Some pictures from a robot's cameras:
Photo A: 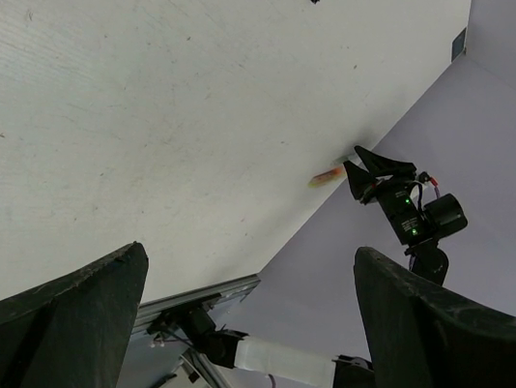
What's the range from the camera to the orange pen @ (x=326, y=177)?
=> 30.4 in
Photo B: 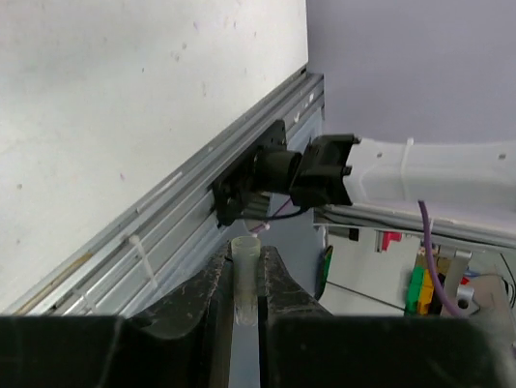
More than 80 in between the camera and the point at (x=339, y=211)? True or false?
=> false
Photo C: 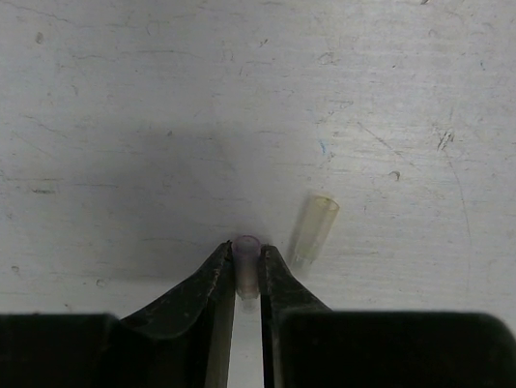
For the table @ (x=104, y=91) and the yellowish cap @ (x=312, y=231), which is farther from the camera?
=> the yellowish cap
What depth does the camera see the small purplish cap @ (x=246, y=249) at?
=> 5.8 in
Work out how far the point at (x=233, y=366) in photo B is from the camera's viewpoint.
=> 4.1 in
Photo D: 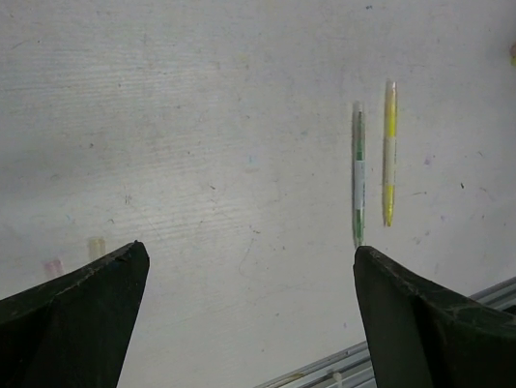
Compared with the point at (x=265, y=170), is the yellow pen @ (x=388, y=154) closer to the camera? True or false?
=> false
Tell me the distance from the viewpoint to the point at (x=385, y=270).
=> 4.4 in
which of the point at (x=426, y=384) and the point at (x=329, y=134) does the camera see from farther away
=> the point at (x=329, y=134)
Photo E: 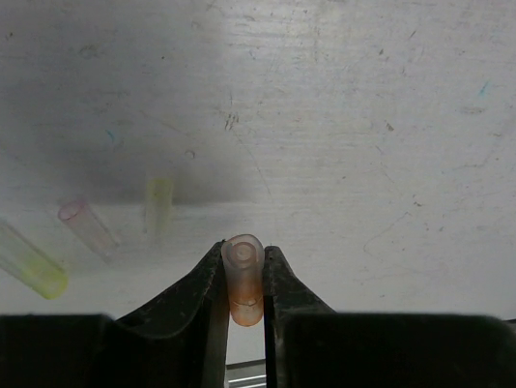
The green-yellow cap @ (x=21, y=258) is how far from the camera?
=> 6.3 in
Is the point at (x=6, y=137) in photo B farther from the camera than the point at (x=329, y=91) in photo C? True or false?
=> true
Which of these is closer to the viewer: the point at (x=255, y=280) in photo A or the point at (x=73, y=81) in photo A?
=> the point at (x=73, y=81) in photo A
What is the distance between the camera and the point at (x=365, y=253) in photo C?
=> 5.9 in
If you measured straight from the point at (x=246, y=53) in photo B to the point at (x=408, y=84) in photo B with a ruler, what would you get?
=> 13.3 in
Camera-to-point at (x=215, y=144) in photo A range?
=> 16.6 in
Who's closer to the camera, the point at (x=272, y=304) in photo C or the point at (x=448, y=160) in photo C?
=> the point at (x=272, y=304) in photo C
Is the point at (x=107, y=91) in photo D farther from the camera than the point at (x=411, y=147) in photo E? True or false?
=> true
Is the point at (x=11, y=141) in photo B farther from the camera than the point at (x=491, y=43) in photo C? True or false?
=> true
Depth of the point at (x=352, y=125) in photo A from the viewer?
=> 26.7 in
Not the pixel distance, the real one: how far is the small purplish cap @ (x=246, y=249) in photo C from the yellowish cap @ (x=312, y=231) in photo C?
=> 1.1 in
